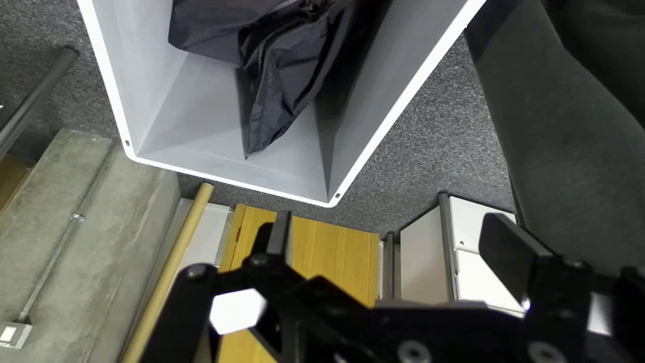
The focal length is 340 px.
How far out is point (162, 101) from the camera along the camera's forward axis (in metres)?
0.690

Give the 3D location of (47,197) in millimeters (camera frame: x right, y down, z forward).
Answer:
(-1301, 81, 1663)

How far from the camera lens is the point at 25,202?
1631 mm

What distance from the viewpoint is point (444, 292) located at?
5.624 feet

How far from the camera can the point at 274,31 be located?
54.2 cm

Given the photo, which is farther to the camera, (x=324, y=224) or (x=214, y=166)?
(x=324, y=224)

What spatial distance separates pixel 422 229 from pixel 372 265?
500mm

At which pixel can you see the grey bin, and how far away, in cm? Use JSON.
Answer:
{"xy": [196, 121], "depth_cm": 69.8}

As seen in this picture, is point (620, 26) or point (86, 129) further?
point (86, 129)

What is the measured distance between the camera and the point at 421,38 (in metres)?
0.406

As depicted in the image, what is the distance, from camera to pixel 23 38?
4.478 feet

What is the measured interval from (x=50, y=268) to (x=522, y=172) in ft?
6.109

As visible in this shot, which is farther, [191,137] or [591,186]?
[191,137]

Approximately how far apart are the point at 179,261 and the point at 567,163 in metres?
2.025

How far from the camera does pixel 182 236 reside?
6.652 feet

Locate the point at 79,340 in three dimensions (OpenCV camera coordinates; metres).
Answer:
(-0.988, 0.664, 1.438)

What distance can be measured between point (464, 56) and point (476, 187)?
0.869m

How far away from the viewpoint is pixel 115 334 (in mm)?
1653
